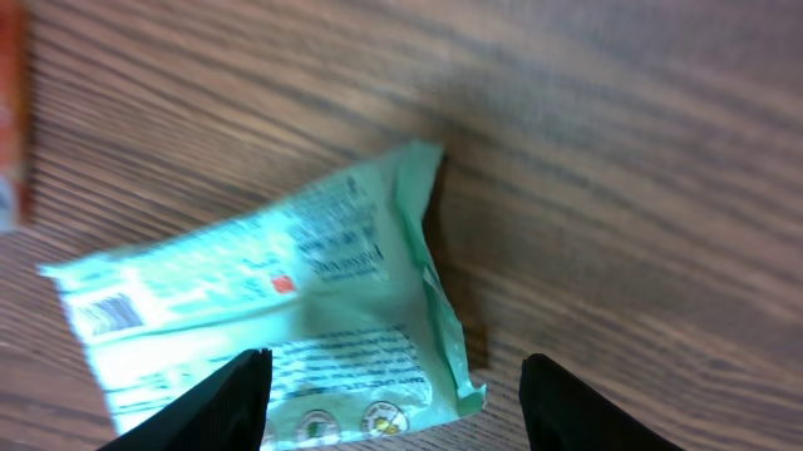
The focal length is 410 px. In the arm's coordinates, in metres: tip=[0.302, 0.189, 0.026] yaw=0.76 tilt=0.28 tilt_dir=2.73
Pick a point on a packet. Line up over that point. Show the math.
Packet: at (303, 279)
Going straight down, the gripper lands at: (409, 318)
Gap right in the image ≈ -0.027 m
Gap up in the image ≈ 0.016 m
Image right, in the arm's axes = (cos(yaw), sin(yaw)) = (cos(0.76), sin(0.76)) = (0.725, 0.689)
Image up, in the arm's axes = (-sin(yaw), cos(yaw)) = (-0.689, 0.725)
Move = gap right × image right + gap up × image up = -0.027 × (0.725, 0.689) + 0.016 × (-0.689, 0.725) = (-0.031, -0.007) m
Target = tip + move = (0.302, 0.189) + (-0.031, -0.007) = (0.271, 0.182) m
Distance to move = √((-0.031)² + (-0.007)²) = 0.032 m
Lined up before the move (within 0.02 m)? 0.032 ≥ 0.02, so no
